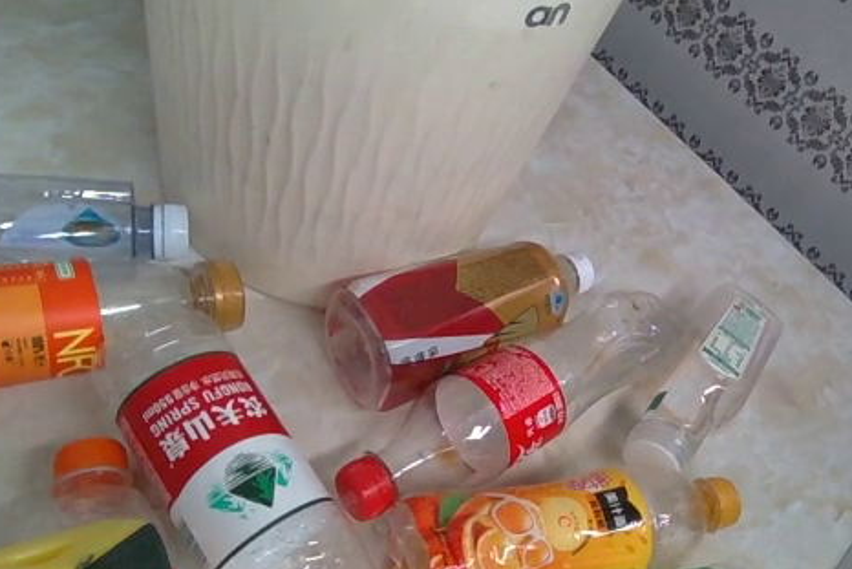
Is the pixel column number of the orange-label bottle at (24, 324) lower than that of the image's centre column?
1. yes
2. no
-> 1
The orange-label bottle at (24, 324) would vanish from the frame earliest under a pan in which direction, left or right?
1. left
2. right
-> 2
